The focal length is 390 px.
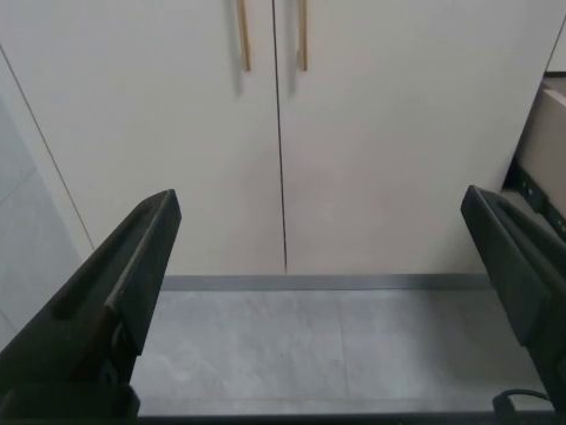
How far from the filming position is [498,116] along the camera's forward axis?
62.3cm

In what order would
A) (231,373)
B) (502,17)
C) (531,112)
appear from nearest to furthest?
(502,17) → (531,112) → (231,373)

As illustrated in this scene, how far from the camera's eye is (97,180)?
71.5 centimetres

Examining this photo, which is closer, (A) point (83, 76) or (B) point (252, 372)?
(A) point (83, 76)

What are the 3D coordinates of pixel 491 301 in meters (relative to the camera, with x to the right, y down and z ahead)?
(0.511, 0.218, 0.917)

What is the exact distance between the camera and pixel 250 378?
815 millimetres

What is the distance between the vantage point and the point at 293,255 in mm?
839

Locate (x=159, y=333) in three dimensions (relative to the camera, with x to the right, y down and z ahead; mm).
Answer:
(-285, 280, 896)

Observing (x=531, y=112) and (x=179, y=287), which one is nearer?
(x=531, y=112)

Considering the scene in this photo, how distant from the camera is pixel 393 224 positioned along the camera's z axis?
77.8cm

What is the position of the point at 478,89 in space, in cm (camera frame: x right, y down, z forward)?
(31.0, -19.6, 59.7)

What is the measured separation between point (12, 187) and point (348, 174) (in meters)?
0.571

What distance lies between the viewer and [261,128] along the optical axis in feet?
2.133

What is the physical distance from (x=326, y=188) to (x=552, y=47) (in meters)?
0.414

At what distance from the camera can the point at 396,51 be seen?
1.855ft

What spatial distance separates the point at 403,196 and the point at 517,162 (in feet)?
0.687

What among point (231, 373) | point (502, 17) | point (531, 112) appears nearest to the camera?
point (502, 17)

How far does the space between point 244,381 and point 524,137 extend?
72.1 centimetres

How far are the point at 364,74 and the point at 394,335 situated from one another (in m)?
0.586

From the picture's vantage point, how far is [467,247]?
0.807m

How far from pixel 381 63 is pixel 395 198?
0.867ft

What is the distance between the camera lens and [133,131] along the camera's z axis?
2.146 ft

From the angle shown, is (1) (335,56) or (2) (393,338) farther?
(2) (393,338)
